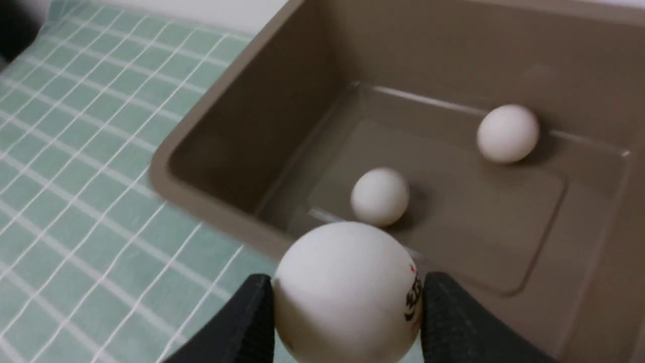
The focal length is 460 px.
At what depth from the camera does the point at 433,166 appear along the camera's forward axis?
35.5 centimetres

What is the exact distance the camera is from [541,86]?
13.48 inches

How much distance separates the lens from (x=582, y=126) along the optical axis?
0.34 meters

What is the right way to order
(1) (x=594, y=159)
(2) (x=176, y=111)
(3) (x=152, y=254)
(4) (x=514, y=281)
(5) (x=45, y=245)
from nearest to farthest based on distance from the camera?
(4) (x=514, y=281) → (1) (x=594, y=159) → (3) (x=152, y=254) → (5) (x=45, y=245) → (2) (x=176, y=111)

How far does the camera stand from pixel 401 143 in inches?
14.74

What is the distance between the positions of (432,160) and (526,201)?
75 millimetres

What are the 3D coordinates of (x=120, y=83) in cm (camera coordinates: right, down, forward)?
(-24.2, -12.1, 52.3)

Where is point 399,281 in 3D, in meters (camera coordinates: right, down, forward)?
(0.016, 0.021, 0.108)

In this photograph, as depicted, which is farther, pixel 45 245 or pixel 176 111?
pixel 176 111

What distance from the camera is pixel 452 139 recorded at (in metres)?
0.36

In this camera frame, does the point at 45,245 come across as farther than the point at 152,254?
Yes

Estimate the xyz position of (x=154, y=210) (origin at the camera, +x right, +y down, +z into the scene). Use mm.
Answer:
(-156, 19, 402)

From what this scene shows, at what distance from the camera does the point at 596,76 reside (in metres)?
0.31

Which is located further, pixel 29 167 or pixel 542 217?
pixel 29 167

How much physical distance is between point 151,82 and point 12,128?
0.571ft

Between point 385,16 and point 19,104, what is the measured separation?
455 mm

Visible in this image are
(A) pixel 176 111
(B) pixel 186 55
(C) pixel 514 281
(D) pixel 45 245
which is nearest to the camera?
(C) pixel 514 281

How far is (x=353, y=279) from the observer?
10.5cm

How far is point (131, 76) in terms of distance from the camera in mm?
526

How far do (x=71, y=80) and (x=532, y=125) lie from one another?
1.691ft

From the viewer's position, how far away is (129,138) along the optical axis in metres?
0.46

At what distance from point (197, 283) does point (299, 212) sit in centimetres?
9.4

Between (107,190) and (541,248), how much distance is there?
0.37m
